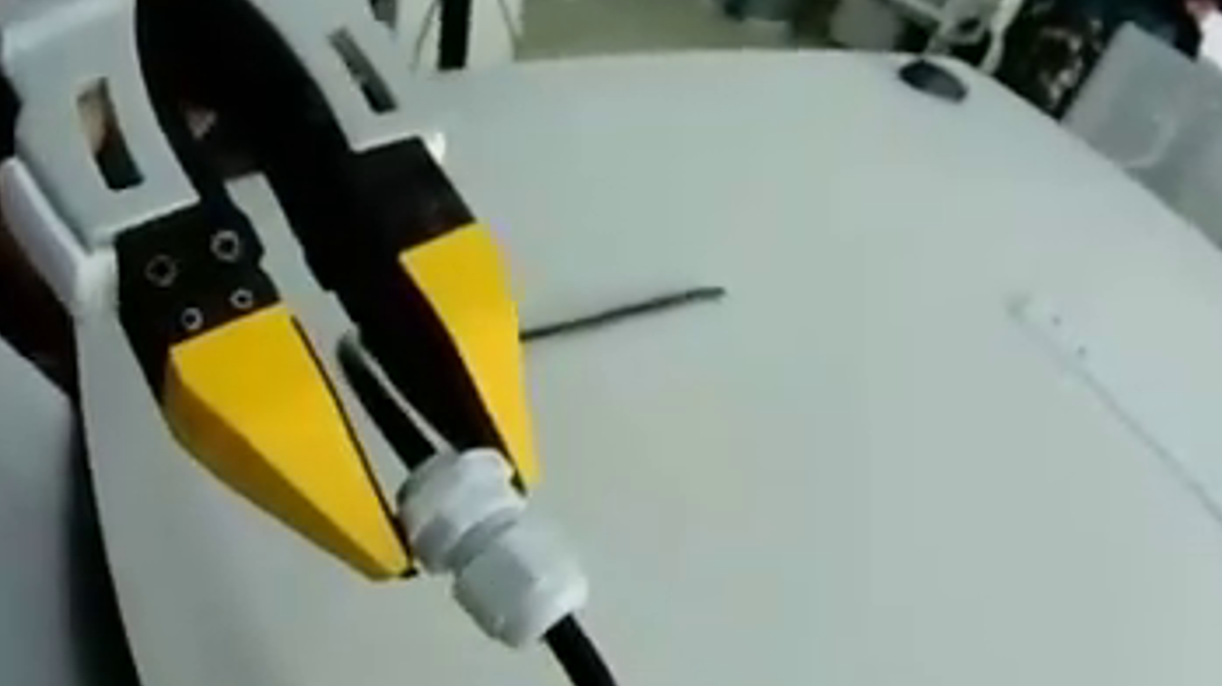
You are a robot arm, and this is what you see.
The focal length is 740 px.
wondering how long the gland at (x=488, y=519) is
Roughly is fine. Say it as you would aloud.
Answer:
Three centimetres.
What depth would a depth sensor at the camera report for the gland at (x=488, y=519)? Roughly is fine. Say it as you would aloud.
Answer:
Eleven centimetres.
